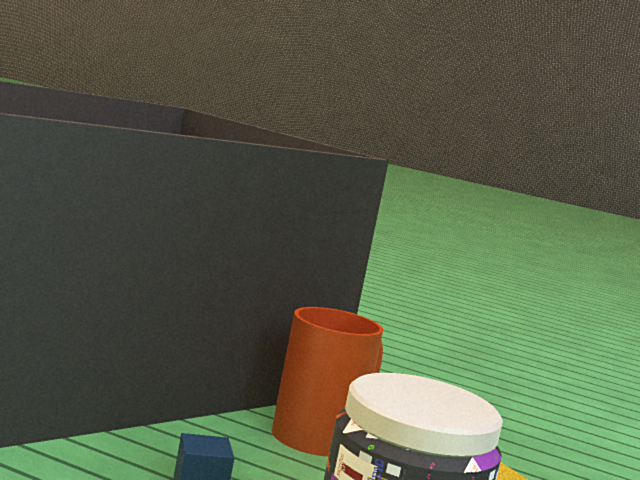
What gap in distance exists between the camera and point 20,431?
2.048 ft

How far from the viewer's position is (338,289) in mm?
817

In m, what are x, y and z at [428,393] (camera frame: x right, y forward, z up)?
(0.058, 0.499, -0.082)

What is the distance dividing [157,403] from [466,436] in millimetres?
318

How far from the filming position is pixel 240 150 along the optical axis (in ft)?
2.29

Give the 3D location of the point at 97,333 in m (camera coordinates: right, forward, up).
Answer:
(-0.155, 0.648, -0.065)

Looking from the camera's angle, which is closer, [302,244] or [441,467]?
[441,467]

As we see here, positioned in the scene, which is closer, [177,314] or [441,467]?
[441,467]

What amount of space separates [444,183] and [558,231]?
0.92m

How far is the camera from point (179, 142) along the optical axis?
0.66m

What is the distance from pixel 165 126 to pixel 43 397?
1.431 ft

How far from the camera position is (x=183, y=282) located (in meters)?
0.69

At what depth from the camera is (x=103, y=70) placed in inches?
174.28

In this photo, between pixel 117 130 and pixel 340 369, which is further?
pixel 340 369

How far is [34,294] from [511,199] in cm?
289.8

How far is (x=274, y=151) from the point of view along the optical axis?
72.2 centimetres

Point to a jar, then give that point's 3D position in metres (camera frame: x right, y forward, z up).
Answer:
(413, 432), at (0.045, 0.450, -0.093)

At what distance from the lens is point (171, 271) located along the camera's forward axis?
26.79 inches
